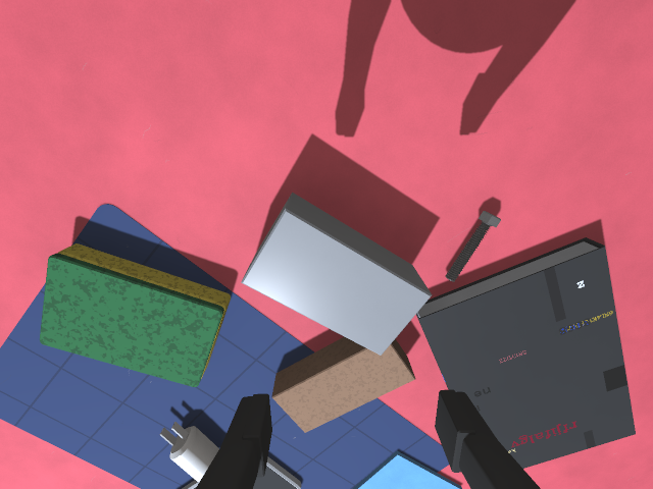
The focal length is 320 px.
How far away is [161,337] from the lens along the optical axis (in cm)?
22.3

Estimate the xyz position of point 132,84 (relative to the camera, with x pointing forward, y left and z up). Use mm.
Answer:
(189, 115, 95)

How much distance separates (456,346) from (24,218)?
12.54 inches

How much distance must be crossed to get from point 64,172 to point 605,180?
1.173 feet

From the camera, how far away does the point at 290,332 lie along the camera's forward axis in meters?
0.253

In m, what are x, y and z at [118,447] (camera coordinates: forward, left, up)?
(0.294, 0.192, -0.189)

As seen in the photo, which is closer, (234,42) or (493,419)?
(234,42)

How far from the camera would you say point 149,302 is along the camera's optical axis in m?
0.213

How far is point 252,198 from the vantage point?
0.214 meters

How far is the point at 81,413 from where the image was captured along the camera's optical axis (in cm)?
27.8

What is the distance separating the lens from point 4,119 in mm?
194

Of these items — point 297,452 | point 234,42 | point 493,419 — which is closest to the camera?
point 234,42

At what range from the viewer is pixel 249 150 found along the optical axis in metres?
0.203

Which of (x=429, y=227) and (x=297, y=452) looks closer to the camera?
(x=429, y=227)

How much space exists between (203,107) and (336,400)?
0.738 ft

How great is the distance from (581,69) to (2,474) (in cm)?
57.8

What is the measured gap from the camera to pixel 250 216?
21.8 centimetres
